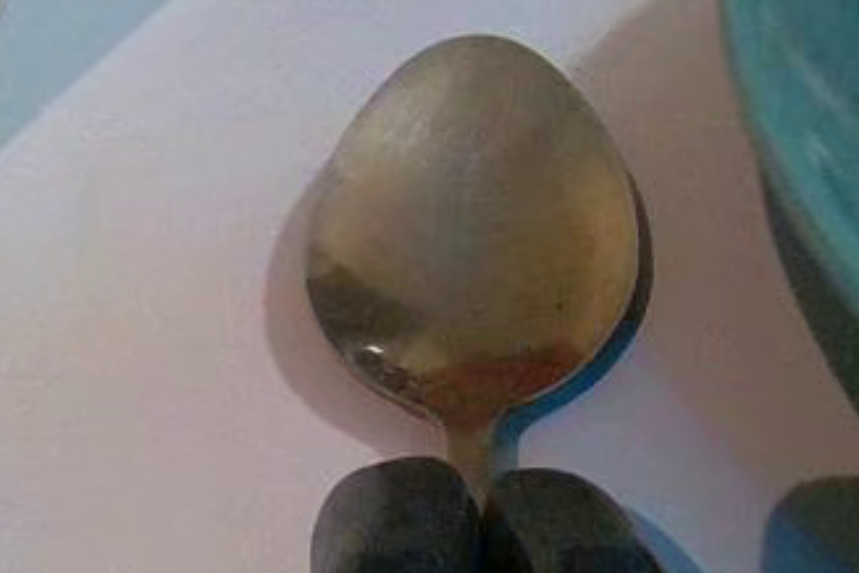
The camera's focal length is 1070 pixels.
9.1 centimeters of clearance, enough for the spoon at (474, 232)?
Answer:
Yes.
